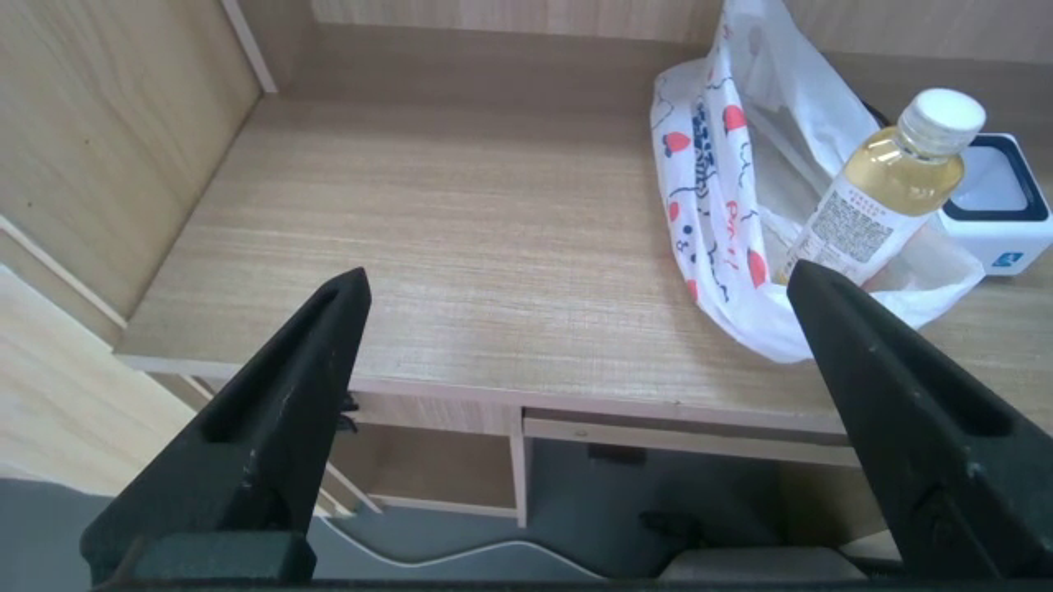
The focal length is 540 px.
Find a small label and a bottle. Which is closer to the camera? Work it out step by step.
Small label: pixel (858, 232), depth: about 37.1 cm
Bottle: pixel (900, 175), depth: about 33.6 cm
Comparison: 33.6 < 37.1
Closer: bottle
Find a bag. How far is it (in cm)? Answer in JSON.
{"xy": [762, 122], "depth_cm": 52.0}
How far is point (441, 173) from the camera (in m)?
0.523
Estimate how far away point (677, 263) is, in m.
0.470
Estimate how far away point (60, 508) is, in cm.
104.7
